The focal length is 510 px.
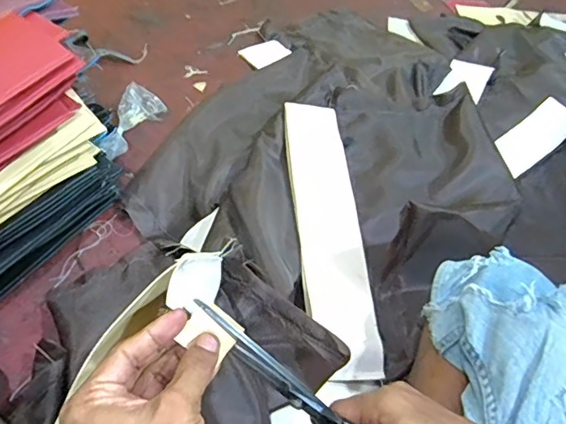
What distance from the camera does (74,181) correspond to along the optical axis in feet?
2.143

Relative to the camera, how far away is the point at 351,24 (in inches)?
41.82

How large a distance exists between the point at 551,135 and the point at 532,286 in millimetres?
447

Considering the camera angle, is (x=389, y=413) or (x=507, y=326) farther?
(x=507, y=326)

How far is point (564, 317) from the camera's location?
437 mm

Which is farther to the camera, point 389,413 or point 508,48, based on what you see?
point 508,48

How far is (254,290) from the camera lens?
0.512m

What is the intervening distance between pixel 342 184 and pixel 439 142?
0.576 ft

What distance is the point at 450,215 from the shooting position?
1.846 ft

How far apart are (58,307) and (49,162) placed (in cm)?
17.5

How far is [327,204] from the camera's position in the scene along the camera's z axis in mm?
664

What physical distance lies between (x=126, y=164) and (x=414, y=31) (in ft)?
2.270

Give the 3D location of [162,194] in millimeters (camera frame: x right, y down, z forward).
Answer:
(-175, -25, 739)

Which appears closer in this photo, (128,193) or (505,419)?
(505,419)

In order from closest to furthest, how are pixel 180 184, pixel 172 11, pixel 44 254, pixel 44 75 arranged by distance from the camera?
pixel 44 75 → pixel 44 254 → pixel 180 184 → pixel 172 11

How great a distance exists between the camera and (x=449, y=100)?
0.803m

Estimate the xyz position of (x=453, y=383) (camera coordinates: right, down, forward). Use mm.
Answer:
(151, 152, 450)

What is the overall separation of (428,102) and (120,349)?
2.163ft

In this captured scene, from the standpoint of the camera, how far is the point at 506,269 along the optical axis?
0.465 metres

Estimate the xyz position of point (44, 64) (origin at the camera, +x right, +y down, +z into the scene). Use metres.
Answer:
(-0.261, -0.162, 0.558)

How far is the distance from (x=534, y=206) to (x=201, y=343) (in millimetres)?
554

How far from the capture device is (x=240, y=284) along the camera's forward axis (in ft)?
1.659

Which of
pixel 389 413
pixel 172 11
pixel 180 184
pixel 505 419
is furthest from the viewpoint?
pixel 172 11
